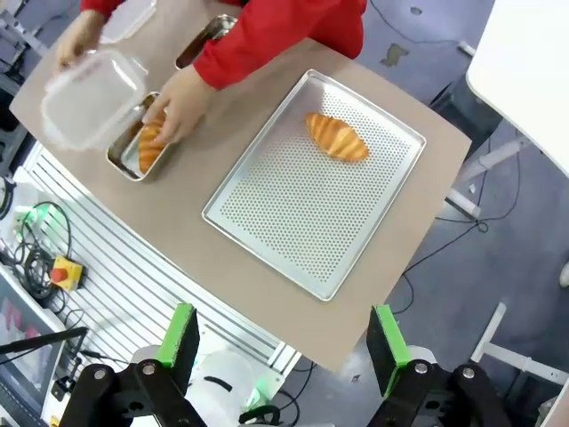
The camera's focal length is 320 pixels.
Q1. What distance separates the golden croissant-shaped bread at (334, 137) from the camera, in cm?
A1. 60.9 cm

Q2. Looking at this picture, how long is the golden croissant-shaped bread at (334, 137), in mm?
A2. 143 mm

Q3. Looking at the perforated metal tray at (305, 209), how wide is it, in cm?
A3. 30.8 cm

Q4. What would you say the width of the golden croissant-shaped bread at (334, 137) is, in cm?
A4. 7.1 cm

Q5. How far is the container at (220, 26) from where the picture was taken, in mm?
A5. 673 mm

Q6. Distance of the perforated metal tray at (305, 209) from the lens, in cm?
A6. 63.7 cm

